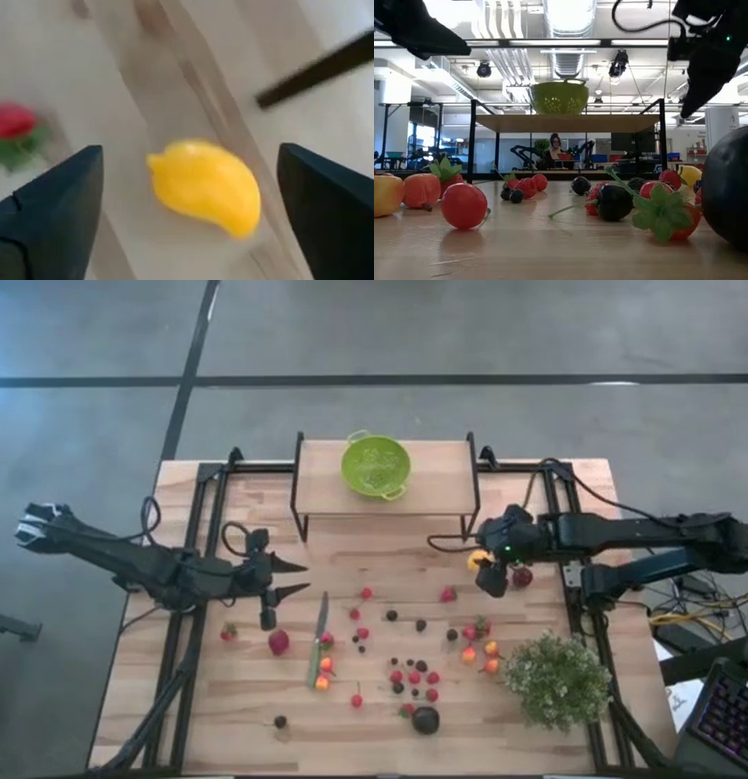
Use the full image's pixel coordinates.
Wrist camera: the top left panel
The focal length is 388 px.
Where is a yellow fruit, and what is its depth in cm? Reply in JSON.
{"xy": [203, 184], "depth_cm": 19.8}
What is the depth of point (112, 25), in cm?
24.3
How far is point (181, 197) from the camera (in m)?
0.199
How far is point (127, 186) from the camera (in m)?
0.224
